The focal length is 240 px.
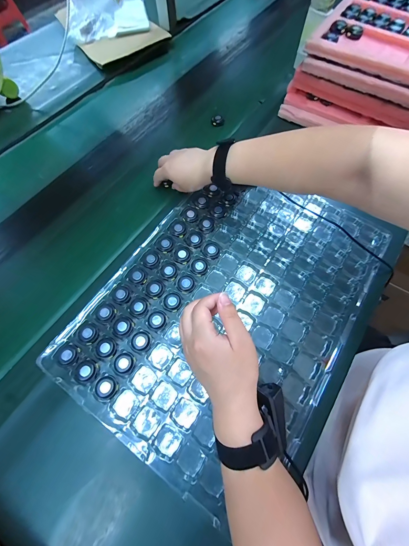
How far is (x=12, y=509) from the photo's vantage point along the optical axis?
0.298m

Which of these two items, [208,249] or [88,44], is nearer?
[208,249]

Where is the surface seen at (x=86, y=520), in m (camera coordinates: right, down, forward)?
(-0.142, 0.299, 0.297)

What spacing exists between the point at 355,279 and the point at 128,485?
44.9cm

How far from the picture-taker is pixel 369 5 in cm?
50.1

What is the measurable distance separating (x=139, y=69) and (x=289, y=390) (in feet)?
2.991

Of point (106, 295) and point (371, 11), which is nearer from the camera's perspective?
point (106, 295)

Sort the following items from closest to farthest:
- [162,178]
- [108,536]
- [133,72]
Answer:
[108,536]
[162,178]
[133,72]

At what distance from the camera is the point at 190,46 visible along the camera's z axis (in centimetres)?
75.5

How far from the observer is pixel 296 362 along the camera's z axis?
357mm

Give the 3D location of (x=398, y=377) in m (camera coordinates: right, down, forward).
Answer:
(0.201, 0.108, 0.249)

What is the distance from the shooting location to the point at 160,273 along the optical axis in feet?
1.312

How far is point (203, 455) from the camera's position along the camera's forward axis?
313 mm

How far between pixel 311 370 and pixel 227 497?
0.188 metres

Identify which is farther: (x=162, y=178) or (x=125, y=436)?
(x=162, y=178)

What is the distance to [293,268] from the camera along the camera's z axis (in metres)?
0.415

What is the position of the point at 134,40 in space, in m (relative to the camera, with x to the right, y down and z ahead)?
(-0.209, -0.695, 0.704)

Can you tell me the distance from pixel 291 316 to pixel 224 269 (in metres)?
0.131

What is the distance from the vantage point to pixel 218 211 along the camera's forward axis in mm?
447

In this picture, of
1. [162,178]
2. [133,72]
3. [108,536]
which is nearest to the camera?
[108,536]

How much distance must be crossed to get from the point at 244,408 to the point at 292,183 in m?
0.282

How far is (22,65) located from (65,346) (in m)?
0.877

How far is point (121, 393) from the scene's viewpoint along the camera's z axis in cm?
33.8
